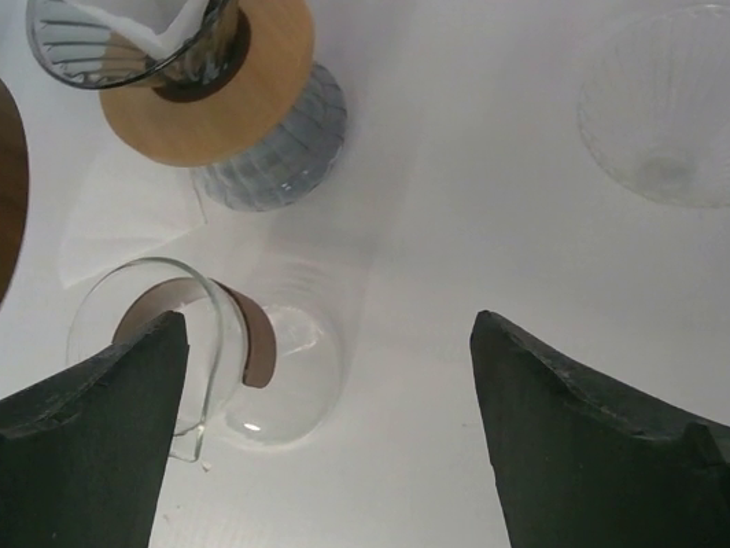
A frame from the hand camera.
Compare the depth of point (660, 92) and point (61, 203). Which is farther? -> point (61, 203)
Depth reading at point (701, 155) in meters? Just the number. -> 0.315
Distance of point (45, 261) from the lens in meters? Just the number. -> 0.419
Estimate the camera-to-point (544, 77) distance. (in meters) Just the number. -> 0.356
